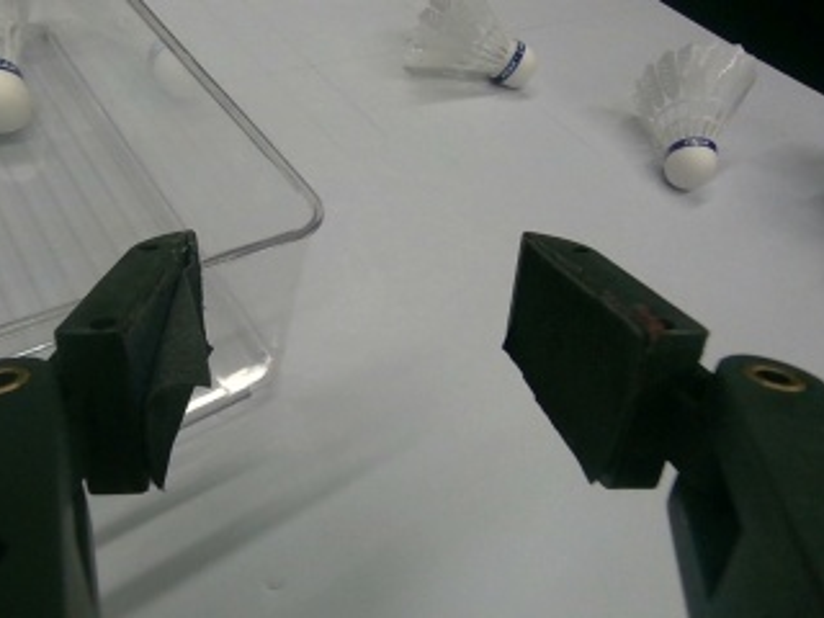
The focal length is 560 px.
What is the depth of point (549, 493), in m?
0.189
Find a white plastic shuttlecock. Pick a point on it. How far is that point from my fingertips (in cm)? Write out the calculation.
Where the fingertips would meet: pixel (355, 285), depth ≈ 10.8 cm
White plastic shuttlecock: pixel (696, 83), depth ≈ 31.8 cm
Ahead = object depth - fingertip depth = 31.8 - 10.8 = 21.0 cm
Right of the fingertips ≈ 20.5 cm
Down from the fingertips ≈ -12.5 cm
Total distance = sqrt(ahead^2 + right^2 + down^2) = sqrt(21.0^2 + 20.5^2 + (-12.5)^2) = 31.9 cm
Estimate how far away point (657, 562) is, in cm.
18.1
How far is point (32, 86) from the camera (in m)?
0.270
